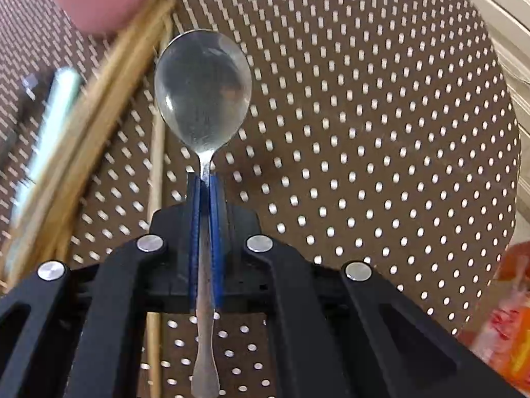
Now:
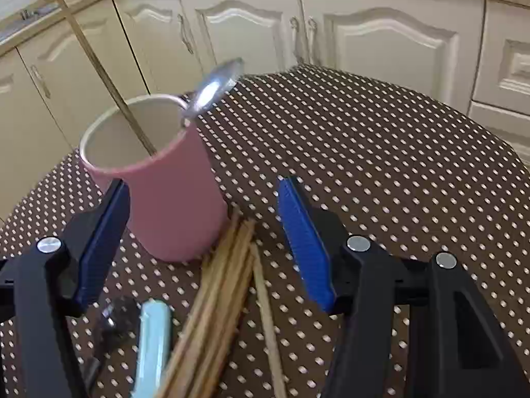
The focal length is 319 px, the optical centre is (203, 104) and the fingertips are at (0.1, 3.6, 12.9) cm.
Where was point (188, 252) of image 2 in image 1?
[104, 22]
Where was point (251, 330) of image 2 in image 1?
[145, 100]
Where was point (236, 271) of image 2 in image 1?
[143, 38]
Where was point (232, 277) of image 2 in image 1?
[137, 43]
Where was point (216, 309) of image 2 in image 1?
[117, 75]
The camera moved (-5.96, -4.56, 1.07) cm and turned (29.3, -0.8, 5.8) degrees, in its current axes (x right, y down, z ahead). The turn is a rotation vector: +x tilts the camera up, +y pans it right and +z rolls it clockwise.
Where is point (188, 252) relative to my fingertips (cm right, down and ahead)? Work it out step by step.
In image 1: (104, 22)
Lens distortion: significant, but it mostly cancels in the depth
Corrected for the turn = (104, 22) rotated by (-29.3, 0.8, -5.8) degrees = (109, 199)
Shift in x = 109 - 188 = -79 px
Pixels from centre = 109 - 203 = -94 px
Depth = (focal length × move right - pixels from centre × move ahead) / shift = (319 × (-5.96) - (-94) × 1.07) / (-79) = (-1901.24 - (-100.58)) / (-79) = -1800.66 / (-79) = 22.8 cm
Right of the camera ≈ -1.2 cm
Down from the camera ≈ 11.5 cm
Offset = (right, down, depth) - fingertips = (-1.2, 11.5, 22.8) - (0.1, 3.6, 12.9) = (-1.3, 7.9, 9.9) cm
Would the fingertips close on that exact spot? no
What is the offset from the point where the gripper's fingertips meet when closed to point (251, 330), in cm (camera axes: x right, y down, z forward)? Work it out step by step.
In image 1: (145, 100)
Lens distortion: too large to triangulate
Depth ≈ 16.4 cm
Right of the camera ≈ 3.1 cm
Down from the camera ≈ 14.5 cm
Offset = (right, down, depth) - fingertips = (3.1, 14.5, 16.4) - (0.1, 3.6, 12.9) = (3.0, 10.9, 3.5) cm
Would the fingertips close on that exact spot? no
